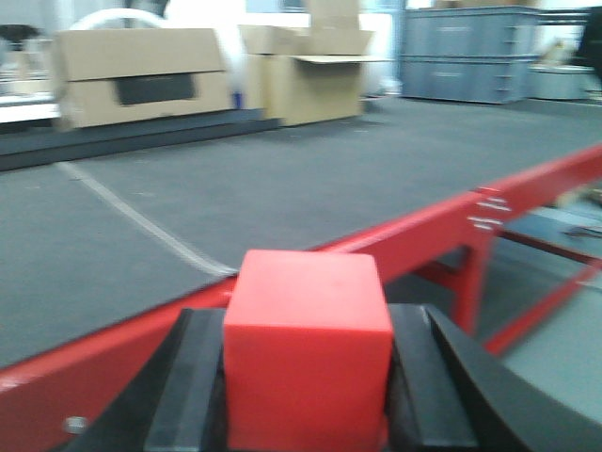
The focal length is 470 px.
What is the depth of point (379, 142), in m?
1.433
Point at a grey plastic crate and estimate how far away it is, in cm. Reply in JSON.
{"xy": [485, 80], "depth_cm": 213.0}
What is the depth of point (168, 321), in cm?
56.6
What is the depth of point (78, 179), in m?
1.102
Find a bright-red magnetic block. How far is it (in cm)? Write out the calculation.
Location: (308, 330)
Edges: (224, 351), (390, 351)
Span in pixels = 390 − 224 = 166 px
Physical span ≈ 3.3 cm
Depth = focal length × physical span / span in pixels = 470 × 3.3 / 166 = 9.3 cm
